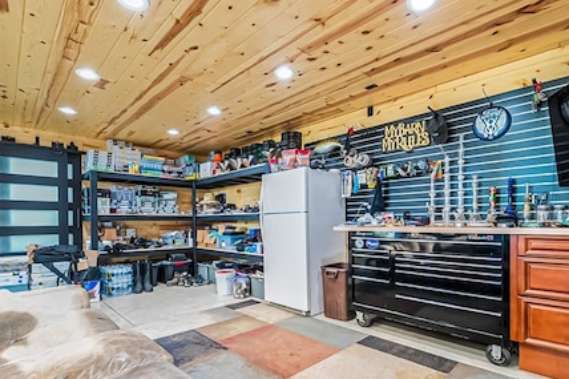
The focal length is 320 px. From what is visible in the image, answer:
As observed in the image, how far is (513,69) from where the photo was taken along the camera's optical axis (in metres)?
2.63

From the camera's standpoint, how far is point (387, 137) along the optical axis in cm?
346

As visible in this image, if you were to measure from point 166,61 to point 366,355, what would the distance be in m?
2.81

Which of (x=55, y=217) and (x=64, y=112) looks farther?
(x=55, y=217)

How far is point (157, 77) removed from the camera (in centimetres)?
301

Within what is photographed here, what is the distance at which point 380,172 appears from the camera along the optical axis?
3473 millimetres

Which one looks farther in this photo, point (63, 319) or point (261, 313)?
point (261, 313)

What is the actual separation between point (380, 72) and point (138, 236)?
4.57 m

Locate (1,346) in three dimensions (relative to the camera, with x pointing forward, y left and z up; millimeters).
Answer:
(1528, 1310, -739)

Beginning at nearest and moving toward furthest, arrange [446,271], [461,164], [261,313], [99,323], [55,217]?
[99,323] < [446,271] < [461,164] < [261,313] < [55,217]

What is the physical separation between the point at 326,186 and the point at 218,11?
2.14 m

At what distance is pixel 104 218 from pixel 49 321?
3.28 m

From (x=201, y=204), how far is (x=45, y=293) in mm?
3544

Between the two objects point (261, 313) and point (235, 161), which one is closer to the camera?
point (261, 313)

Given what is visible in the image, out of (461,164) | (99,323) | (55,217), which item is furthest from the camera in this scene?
(55,217)

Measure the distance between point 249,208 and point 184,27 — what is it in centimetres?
295

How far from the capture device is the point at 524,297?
6.53 feet

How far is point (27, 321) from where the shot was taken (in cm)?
172

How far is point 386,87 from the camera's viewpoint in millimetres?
3155

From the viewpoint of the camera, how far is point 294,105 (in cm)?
369

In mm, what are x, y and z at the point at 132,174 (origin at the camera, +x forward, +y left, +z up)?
(4975, 2265, 198)

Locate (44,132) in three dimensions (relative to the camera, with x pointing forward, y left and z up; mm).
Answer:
(4725, 3316, 773)

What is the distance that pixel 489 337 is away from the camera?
2114 millimetres
